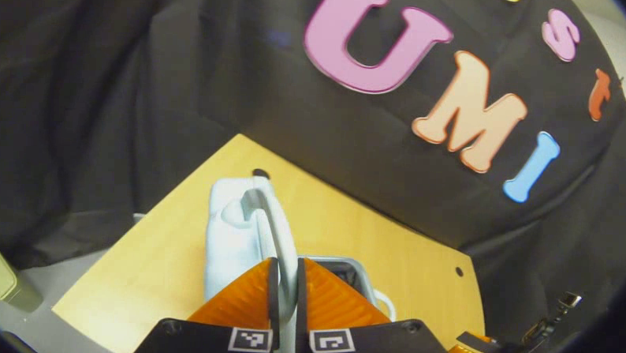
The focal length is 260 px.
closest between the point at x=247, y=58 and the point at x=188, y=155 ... The point at x=247, y=58
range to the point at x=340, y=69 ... 21 inches
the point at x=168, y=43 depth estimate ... 21 inches
